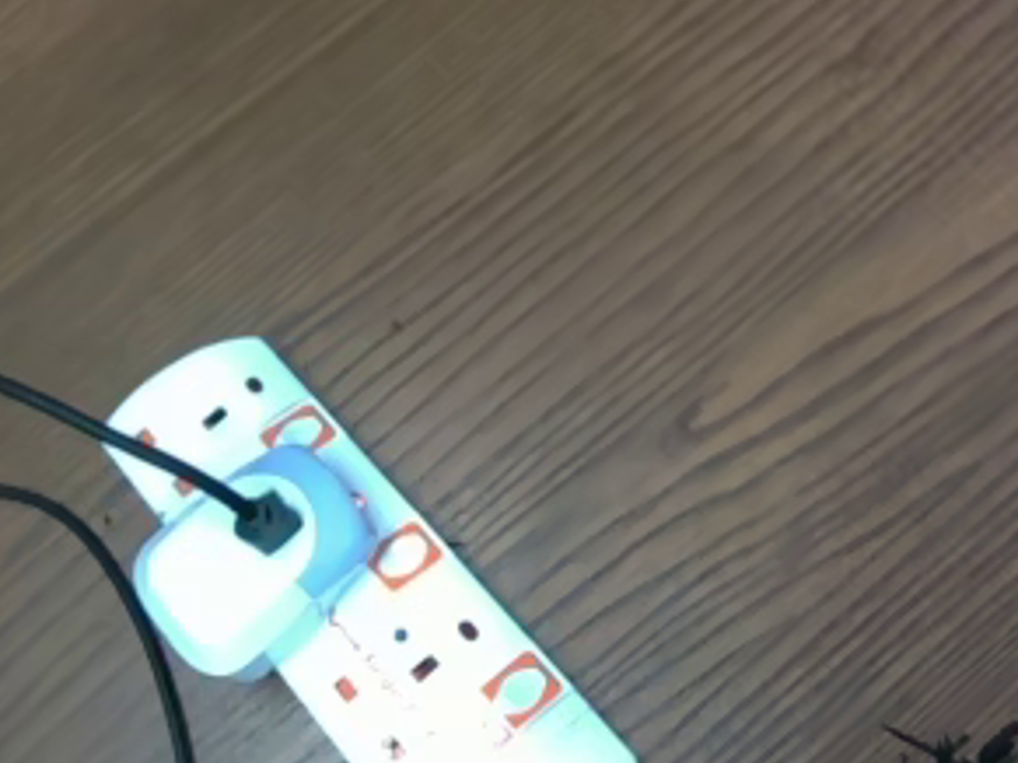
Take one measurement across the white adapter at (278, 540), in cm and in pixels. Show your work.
Real size ≈ 6.8 cm
Edges: (168, 640), (342, 483)
Size in the image = √((342 − 168)² + (640 − 483)²) = 234 px
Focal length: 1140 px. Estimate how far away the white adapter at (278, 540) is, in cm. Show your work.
Distance = focal length × real size ÷ size in the image = 1140 × 6.8 ÷ 234 = 33.1 cm
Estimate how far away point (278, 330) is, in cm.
41.7
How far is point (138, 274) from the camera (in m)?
0.436
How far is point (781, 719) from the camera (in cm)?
34.1
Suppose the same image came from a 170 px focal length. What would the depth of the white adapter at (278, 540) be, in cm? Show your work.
Distance = focal length × real size ÷ size in the image = 170 × 6.8 ÷ 234 = 4.9 cm
